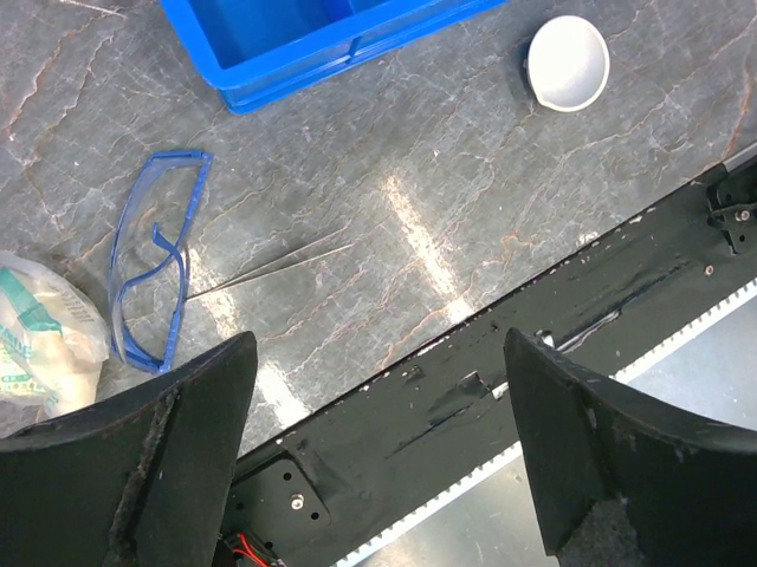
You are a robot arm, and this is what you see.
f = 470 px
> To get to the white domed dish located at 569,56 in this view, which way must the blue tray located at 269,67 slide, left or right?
Right
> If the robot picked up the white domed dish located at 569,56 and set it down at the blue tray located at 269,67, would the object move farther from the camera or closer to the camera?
Closer
